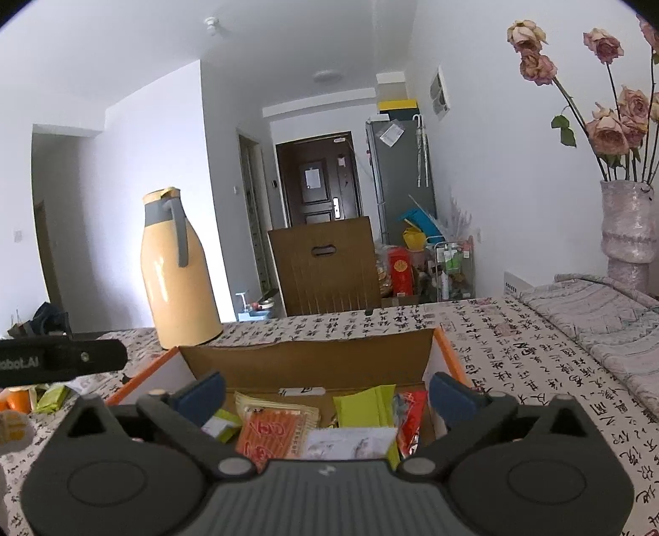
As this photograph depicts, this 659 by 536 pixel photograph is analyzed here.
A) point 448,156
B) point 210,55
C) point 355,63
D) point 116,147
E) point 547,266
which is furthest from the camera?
point 355,63

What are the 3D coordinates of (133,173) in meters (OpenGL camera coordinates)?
(-2.026, 1.033, -2.706)

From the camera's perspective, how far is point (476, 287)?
188.0 cm

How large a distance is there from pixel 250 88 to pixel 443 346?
163.99 inches

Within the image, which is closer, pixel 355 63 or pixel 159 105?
pixel 159 105

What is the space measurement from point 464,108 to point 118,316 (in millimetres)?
3905

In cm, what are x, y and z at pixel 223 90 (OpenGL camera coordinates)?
(-117.0, 201.5, -296.3)

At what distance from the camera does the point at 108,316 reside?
3097 mm

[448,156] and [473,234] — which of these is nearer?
[473,234]

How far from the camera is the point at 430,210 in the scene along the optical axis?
9.613ft

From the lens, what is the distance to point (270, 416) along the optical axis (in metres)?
0.276

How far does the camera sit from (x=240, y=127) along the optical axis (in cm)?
345.7

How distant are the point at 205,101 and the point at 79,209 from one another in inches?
80.81

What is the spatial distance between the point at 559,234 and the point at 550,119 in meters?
0.389

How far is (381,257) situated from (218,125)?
86.68 inches

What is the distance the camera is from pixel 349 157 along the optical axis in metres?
4.673

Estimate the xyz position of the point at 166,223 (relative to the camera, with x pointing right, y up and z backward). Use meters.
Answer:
(-0.305, 0.089, -0.530)

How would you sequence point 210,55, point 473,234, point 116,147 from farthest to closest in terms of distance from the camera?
point 116,147 → point 210,55 → point 473,234

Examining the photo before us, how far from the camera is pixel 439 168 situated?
2510 millimetres

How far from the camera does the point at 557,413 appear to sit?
0.201ft

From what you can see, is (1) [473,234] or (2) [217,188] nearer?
(1) [473,234]

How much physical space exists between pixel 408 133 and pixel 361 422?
305.2 centimetres

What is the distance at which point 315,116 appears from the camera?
453.0 centimetres
